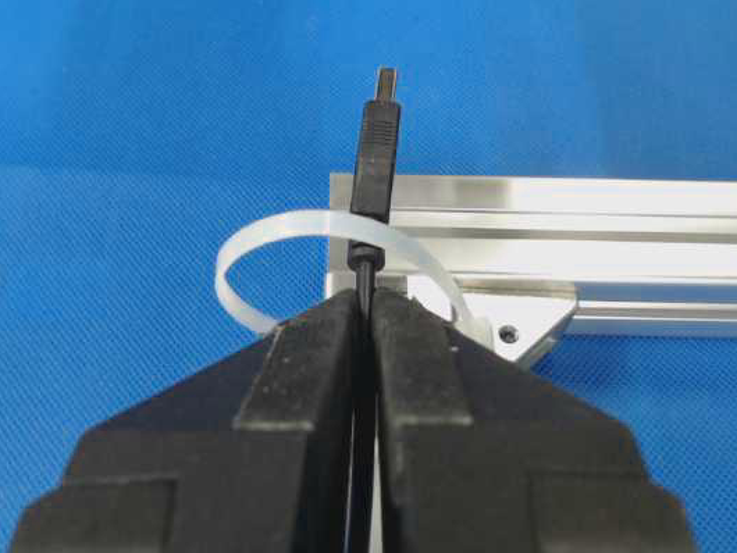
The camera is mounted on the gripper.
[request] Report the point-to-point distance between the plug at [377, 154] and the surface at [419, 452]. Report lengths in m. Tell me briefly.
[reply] 0.096 meters
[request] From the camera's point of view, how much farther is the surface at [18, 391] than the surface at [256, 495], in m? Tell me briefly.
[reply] 0.135 meters more distance.
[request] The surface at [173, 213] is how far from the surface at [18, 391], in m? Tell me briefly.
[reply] The distance is about 0.057 meters.
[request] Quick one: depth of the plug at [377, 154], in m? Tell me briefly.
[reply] I'd say 0.167 meters.
